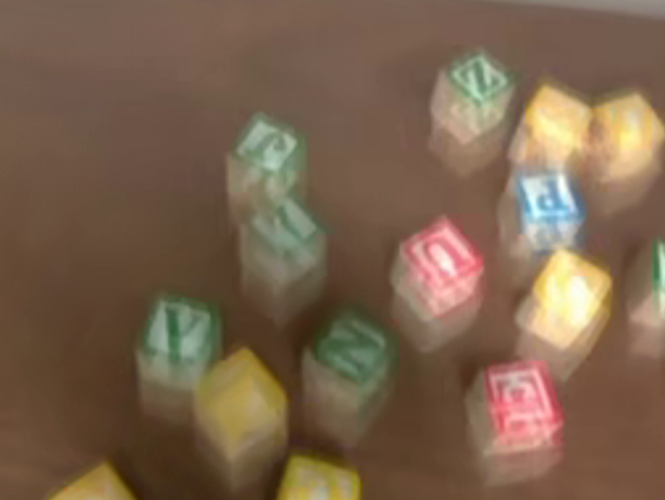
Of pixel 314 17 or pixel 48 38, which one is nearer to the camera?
pixel 48 38

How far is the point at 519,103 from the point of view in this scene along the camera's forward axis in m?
0.496

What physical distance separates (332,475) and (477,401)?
0.256 ft

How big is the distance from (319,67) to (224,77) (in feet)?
0.177

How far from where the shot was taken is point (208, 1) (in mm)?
510

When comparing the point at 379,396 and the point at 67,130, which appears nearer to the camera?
the point at 379,396

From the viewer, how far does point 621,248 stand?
17.77 inches

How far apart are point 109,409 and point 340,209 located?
155 millimetres

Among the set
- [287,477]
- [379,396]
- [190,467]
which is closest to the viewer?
[287,477]

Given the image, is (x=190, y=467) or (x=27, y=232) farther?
(x=27, y=232)

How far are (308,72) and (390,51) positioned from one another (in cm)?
5.1

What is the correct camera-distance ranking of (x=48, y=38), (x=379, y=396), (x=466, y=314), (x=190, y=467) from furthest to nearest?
(x=48, y=38)
(x=466, y=314)
(x=379, y=396)
(x=190, y=467)

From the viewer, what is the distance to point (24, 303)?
15.49 inches

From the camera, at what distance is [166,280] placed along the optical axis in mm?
410

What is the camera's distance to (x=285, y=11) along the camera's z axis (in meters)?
0.513

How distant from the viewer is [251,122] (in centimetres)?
46.7

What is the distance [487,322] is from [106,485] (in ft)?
0.647

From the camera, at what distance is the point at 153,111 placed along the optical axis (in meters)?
0.463

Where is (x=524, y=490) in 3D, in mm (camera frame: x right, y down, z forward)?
(85, 107, 376)

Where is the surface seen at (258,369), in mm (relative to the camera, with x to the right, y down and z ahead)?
(-31, 51, 357)

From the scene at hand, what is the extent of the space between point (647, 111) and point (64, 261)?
1.007 feet

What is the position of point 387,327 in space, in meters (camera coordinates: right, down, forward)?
(0.026, 0.038, 0.410)

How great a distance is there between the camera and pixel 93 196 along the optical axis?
42.9cm
